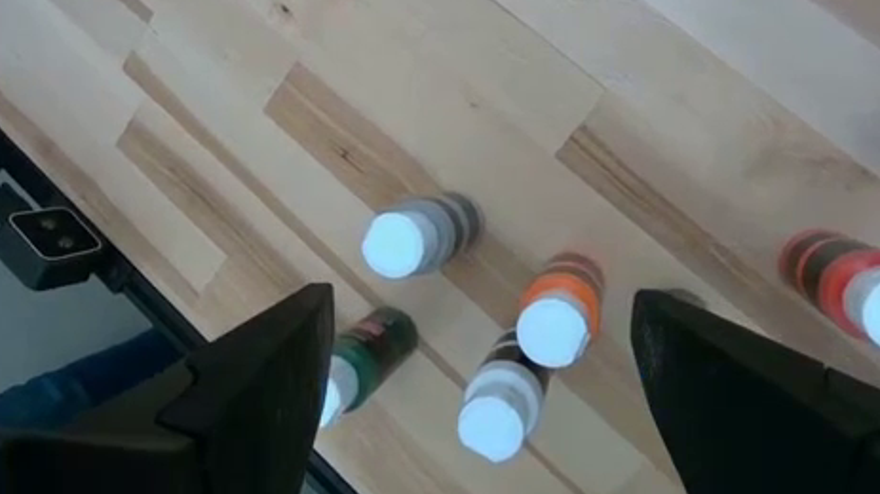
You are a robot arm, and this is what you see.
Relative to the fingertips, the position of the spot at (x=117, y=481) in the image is lower.
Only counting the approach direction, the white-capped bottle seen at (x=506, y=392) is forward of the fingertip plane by 11.3 cm.
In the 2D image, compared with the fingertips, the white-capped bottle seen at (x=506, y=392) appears lower.
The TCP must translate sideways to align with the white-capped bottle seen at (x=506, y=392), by 2.1 cm right.
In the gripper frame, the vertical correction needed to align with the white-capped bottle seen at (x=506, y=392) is 10.4 cm down.
